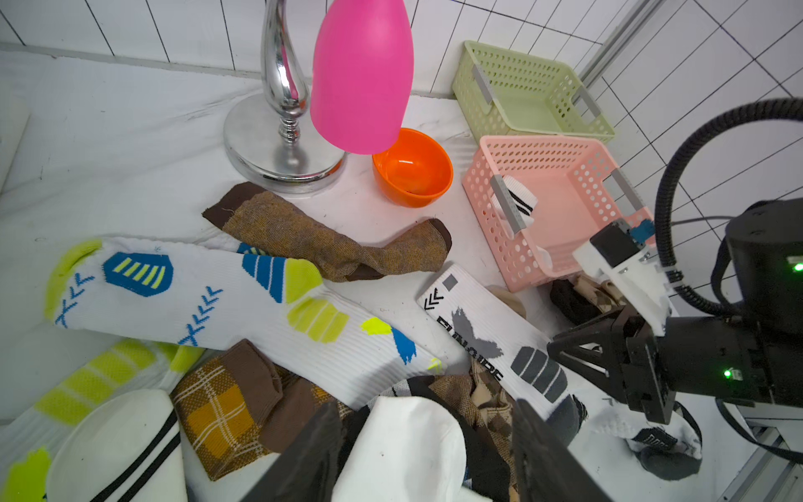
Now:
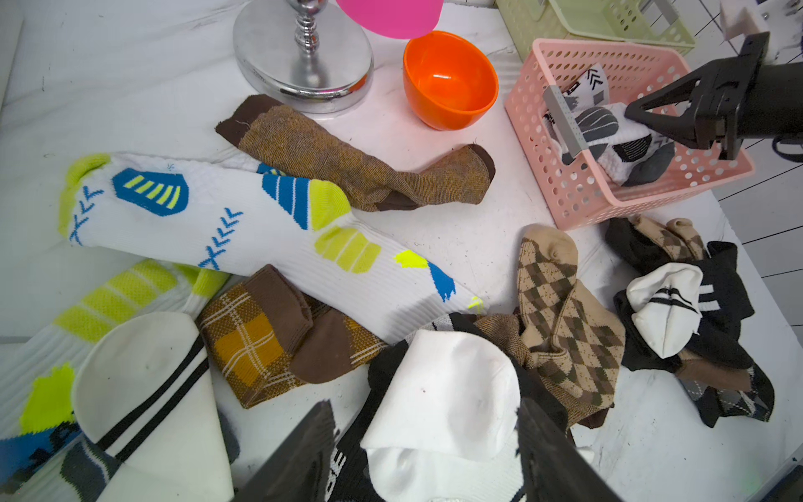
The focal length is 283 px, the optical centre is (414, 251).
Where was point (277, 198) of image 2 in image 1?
[255, 275]
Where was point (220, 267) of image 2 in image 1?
[198, 344]
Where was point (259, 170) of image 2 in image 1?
[239, 249]
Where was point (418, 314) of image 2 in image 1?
[381, 379]
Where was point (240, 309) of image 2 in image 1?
[214, 382]
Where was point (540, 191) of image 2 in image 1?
[493, 257]
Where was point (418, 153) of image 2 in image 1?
[385, 226]
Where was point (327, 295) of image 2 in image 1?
[297, 365]
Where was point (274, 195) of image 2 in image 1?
[252, 273]
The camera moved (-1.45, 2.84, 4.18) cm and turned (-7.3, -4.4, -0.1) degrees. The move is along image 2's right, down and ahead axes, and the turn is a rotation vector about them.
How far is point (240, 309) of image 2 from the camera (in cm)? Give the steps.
Same point in image 1: (214, 382)
Lens distortion: small, but non-square pixels can throw off triangulation
Depth ≈ 21.2 cm
